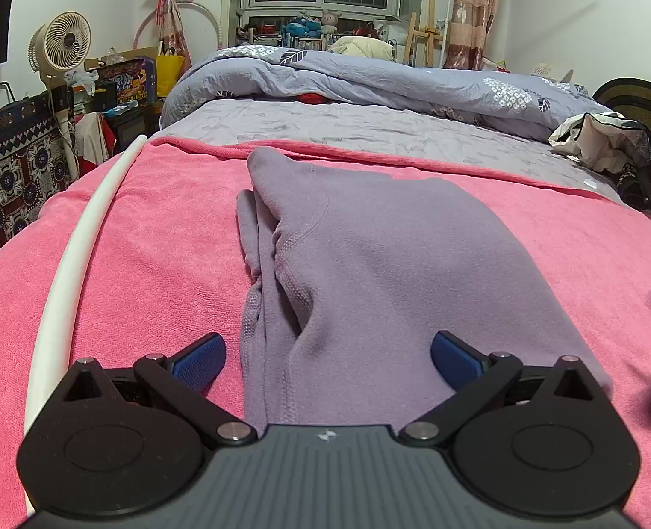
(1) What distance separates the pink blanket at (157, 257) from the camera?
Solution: Roughly 191 mm
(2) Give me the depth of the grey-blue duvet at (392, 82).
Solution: Roughly 867 mm
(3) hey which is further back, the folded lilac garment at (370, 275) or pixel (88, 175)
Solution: Pixel (88, 175)
